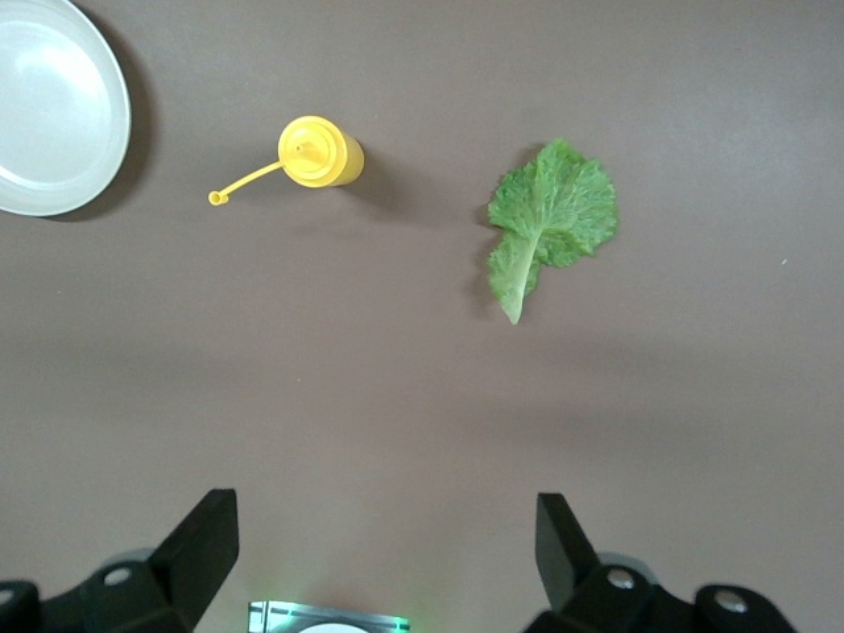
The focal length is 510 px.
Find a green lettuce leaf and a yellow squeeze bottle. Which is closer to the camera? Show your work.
Green lettuce leaf: pixel (551, 205), depth ≈ 48.2 cm
Yellow squeeze bottle: pixel (318, 154), depth ≈ 34.3 cm
Depths: 34.3 < 48.2
Closer to the camera: yellow squeeze bottle
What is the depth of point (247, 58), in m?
0.46
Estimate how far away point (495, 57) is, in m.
0.47
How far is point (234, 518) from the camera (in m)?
0.15
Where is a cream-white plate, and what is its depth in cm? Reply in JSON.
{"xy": [66, 112], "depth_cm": 46.8}
